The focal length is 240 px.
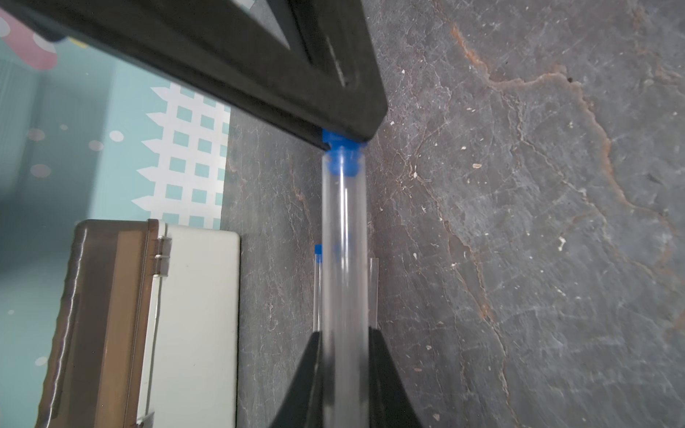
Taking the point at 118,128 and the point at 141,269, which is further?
the point at 118,128

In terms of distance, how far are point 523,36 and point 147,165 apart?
650 millimetres

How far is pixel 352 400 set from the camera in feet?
0.215

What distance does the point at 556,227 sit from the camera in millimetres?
157

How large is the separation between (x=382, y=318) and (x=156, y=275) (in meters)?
0.323

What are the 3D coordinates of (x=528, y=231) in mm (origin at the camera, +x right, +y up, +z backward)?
(129, -11, -167)

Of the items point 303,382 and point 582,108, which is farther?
point 582,108

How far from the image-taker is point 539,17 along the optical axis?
0.575 feet

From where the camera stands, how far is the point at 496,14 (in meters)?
0.197

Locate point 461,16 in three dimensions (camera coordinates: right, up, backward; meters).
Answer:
(0.109, 0.171, -0.218)

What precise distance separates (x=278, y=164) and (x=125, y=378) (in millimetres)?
339

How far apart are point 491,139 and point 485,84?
1.79 inches

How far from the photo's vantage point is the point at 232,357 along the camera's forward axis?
41.4cm

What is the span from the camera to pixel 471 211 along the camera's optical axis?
19.4 centimetres

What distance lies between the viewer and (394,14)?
27.5cm

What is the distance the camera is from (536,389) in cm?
15.6

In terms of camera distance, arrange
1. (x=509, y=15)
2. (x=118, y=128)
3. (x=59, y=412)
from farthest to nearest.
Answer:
(x=118, y=128), (x=59, y=412), (x=509, y=15)

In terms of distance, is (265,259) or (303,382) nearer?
(303,382)

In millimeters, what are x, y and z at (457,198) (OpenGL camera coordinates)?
(96, 12, -202)

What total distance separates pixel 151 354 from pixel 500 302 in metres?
0.416

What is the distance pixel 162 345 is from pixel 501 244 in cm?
42.7

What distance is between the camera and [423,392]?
0.670ft

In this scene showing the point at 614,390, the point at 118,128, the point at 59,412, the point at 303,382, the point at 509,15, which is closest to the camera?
the point at 303,382
